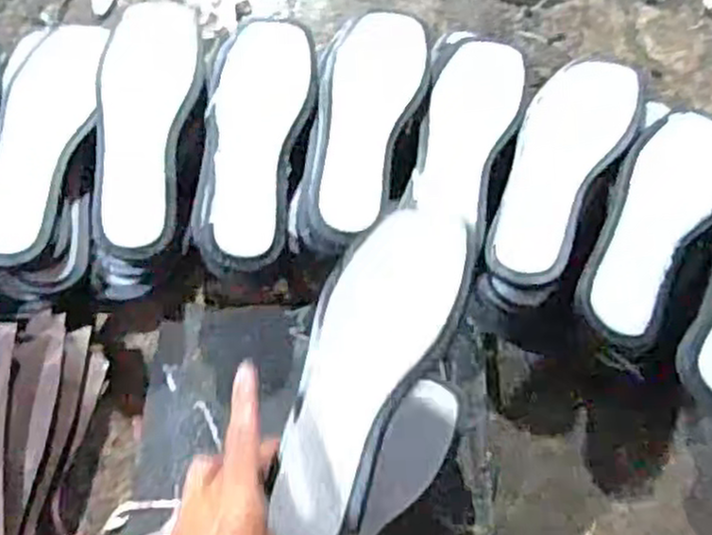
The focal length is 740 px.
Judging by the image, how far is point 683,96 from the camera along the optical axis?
0.787 m

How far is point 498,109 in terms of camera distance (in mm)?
644

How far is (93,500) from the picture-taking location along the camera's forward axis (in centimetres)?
56.5

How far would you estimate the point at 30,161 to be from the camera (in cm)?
57.5

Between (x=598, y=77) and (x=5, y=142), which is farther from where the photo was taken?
(x=598, y=77)

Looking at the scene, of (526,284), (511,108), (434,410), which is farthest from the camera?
(511,108)

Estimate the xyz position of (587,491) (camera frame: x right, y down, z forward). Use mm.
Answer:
(177, 173, 601)

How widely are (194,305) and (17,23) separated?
0.369 meters

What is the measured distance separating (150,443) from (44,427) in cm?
8.4

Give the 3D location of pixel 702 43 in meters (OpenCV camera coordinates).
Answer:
(0.360, -0.237, 0.810)

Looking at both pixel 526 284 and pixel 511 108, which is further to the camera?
pixel 511 108

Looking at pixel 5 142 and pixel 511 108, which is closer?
pixel 5 142

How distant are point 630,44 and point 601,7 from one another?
5.6 cm

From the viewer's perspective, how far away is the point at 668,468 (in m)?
0.606

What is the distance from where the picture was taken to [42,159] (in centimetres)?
57.9

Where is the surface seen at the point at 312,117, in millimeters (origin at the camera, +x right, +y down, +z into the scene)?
(-39, -126, 616)

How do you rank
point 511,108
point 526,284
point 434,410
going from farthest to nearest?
point 511,108, point 526,284, point 434,410

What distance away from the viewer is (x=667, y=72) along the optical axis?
0.799 metres

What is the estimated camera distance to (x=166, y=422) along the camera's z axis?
0.580m

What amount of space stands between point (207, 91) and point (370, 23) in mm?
164

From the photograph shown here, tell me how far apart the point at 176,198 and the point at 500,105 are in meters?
0.288

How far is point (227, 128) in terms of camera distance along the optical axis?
23.29 inches

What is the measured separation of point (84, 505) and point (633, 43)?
701mm
